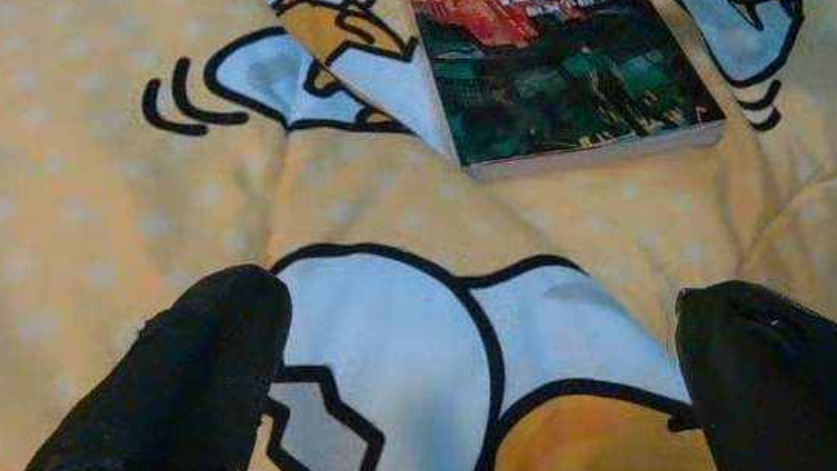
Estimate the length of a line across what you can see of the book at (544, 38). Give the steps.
Physical span: about 13.5 cm
Edge pixels: (432, 68), (654, 10)
Span in the image = sqrt((654 - 432)^2 + (68 - 10)^2) = 229 px
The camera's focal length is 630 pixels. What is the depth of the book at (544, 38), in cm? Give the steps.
Depth = focal length * physical span / span in the image = 630 * 13.5 / 229 = 37.1 cm
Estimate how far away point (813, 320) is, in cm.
8.1
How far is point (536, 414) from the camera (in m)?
0.23
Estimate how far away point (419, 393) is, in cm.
22.5
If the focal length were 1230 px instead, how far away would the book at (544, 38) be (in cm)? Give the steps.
Depth = focal length * physical span / span in the image = 1230 * 13.5 / 229 = 72.5 cm
